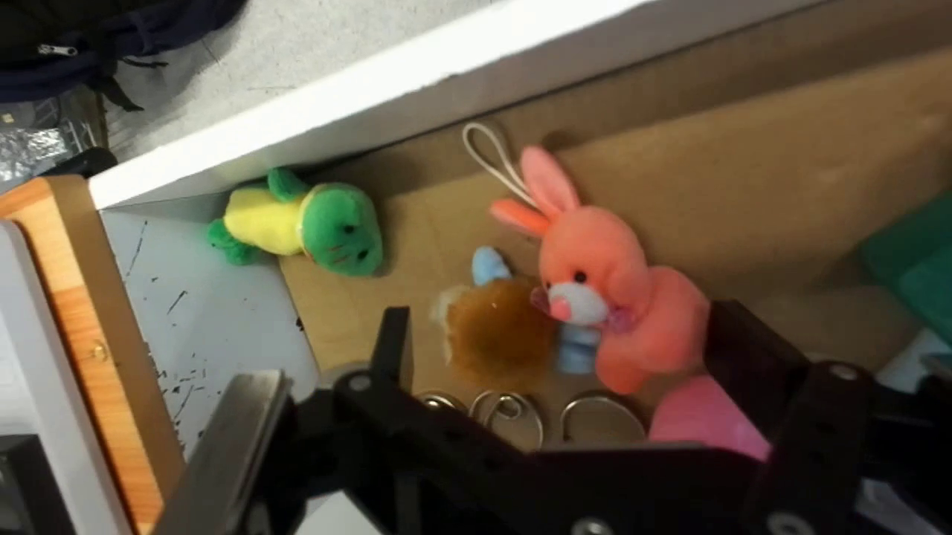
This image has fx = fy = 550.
gripper aperture needed for the brown plush toy located at <502, 335>? Tell me briefly.
Around 4 cm across.
closer to camera: the brown plush toy located at <502, 335> or the white sink? Answer in a sentence.
The white sink is closest.
How much distance lies between the white sink located at <372, 97> and the green-and-yellow toy located at <312, 224>, point to point? Answer in a sentence.
That's roughly 8 cm.
Report the depth value at the coral-pink rabbit. Tell me briefly.
17 cm from the camera.
